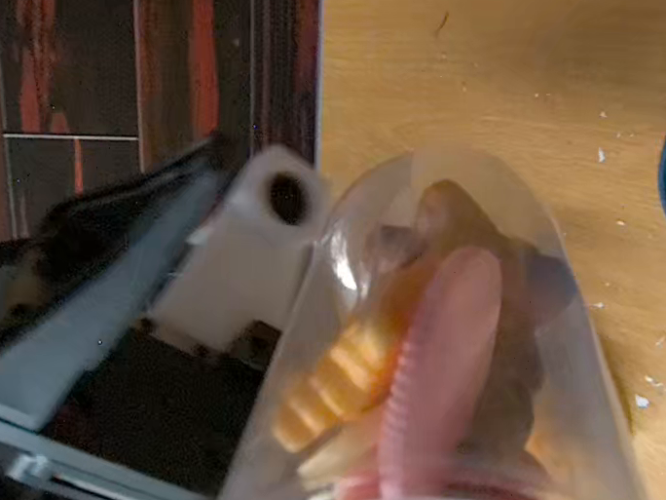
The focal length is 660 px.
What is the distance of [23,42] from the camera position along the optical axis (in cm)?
62.3

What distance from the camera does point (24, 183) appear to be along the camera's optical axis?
644mm

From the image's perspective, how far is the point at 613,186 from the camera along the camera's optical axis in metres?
0.349

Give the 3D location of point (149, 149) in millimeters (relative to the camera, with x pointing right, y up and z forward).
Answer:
(-174, 90, 687)

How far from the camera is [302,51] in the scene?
0.732 meters

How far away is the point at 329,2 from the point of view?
2.065 ft

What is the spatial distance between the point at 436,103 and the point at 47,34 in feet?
1.184

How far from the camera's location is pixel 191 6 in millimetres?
679

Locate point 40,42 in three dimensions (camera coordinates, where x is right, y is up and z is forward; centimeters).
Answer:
(-24.9, 16.7, 62.8)

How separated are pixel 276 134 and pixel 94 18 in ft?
0.650

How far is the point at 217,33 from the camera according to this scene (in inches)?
27.33

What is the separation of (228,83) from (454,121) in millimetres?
313

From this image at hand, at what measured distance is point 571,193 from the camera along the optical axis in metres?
0.376

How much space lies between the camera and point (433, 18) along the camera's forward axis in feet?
1.597

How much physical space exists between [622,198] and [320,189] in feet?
0.767

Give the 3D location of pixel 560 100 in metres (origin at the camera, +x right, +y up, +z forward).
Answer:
(0.138, 0.082, 0.381)
